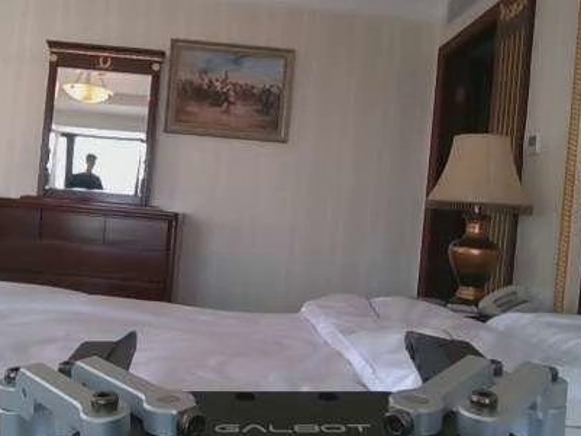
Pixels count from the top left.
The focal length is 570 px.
Work out how far point (x=510, y=116) is from point (x=368, y=19). Give it in feet.
=> 4.7ft
Of the two, point (x=120, y=178) and point (x=544, y=122), which one is farther back?
=> Point (x=120, y=178)
What depth would a depth sensor at the camera report for point (x=510, y=116) in feet?
=> 8.9ft
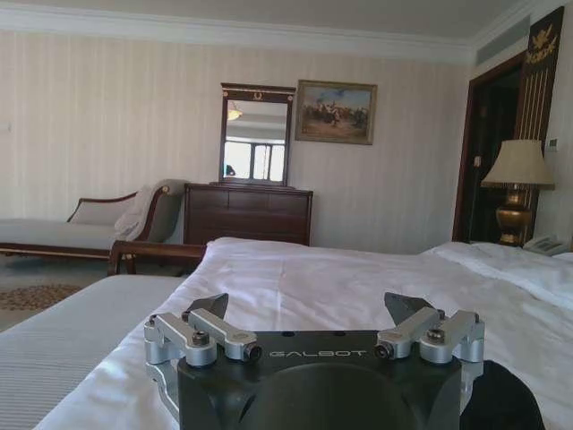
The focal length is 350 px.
Work out how far point (x=529, y=49) is from point (x=407, y=196). Give it in feet.
=> 5.2ft
Of the two, point (x=435, y=265) and point (x=407, y=196), which one is farther back?
=> Point (x=407, y=196)
What depth would a depth sensor at the camera report for point (x=411, y=263) in feet?
=> 4.9ft
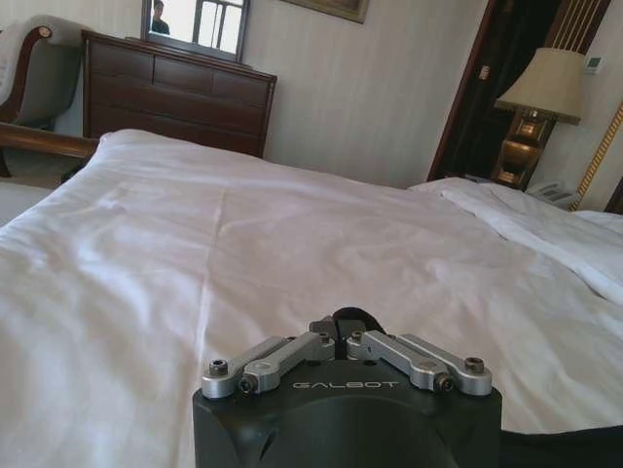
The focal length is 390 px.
Work out how far point (x=517, y=142) is from point (x=297, y=87). Give it in feet.
=> 5.5ft
Of the two, point (x=160, y=165) and point (x=148, y=66), which one is farther back?
=> Point (x=148, y=66)
What depth would a depth sensor at the camera report for point (x=10, y=324) in feet?
=> 1.2ft
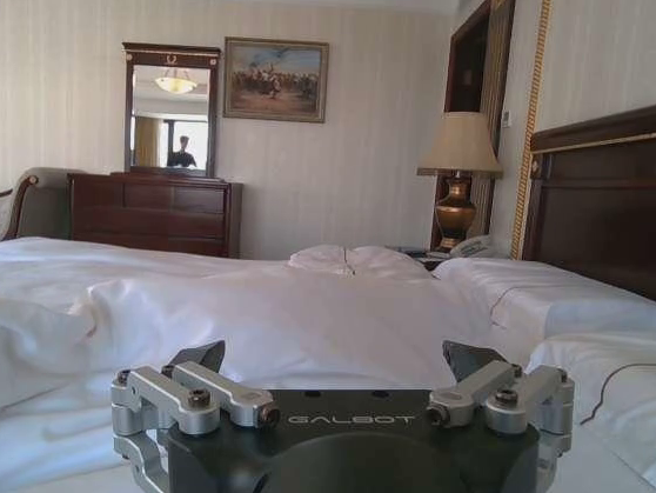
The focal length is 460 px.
Work out how far point (x=373, y=320) is from point (x=542, y=300). Give it in feet.
=> 2.9ft
Of the two, point (x=109, y=270) and point (x=193, y=33), which one is farther back?
=> Point (x=193, y=33)
What depth would a depth sensor at the camera report for point (x=542, y=300) in feet?
=> 3.8ft
